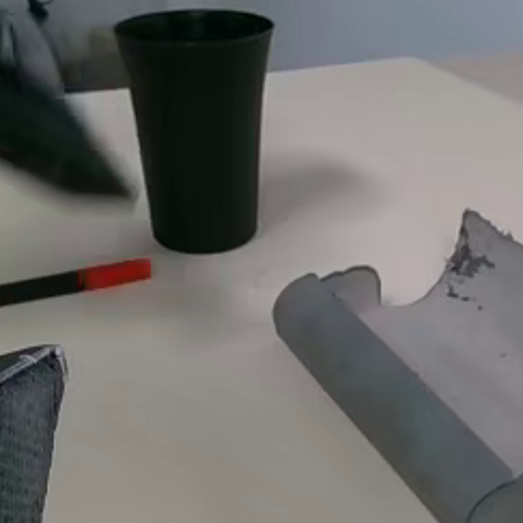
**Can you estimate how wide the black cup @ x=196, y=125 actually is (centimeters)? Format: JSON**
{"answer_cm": 6.5}

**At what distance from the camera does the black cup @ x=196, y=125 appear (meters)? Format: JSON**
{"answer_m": 0.417}

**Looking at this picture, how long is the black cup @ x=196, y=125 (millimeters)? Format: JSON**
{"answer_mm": 130}

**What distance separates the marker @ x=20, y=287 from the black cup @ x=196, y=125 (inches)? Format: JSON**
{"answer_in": 4.7}

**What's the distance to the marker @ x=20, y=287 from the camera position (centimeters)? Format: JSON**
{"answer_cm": 42.1}

